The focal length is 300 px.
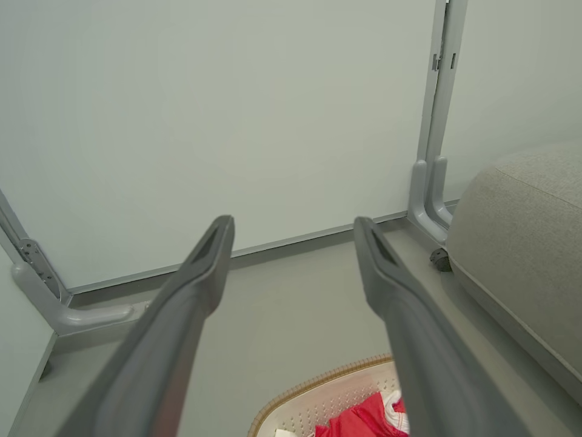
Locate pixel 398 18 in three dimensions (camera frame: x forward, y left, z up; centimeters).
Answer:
(61.2, -22.8, 42.5)

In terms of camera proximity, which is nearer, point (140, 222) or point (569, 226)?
point (569, 226)

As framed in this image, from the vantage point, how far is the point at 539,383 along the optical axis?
530mm

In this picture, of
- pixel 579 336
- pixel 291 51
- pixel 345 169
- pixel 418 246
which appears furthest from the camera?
pixel 418 246

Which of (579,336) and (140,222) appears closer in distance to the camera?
(579,336)

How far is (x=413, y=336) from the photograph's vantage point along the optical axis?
6.7 cm

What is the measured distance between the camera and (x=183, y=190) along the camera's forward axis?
668mm

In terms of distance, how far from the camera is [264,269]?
2.752ft

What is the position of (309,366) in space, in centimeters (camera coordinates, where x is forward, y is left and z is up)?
(59.5, -3.7, -29.4)

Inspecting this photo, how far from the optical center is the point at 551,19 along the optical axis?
27.68 inches

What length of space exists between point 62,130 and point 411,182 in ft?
2.730

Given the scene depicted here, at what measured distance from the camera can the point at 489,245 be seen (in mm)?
539

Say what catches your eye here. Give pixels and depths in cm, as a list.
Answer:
- basket (316, 394): 42.3 cm

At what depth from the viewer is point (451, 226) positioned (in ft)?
2.109

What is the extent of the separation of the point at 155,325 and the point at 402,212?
35.57 inches

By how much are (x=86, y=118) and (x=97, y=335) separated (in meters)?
0.492

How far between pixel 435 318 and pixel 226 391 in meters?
0.603

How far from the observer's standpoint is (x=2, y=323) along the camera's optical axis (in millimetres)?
468
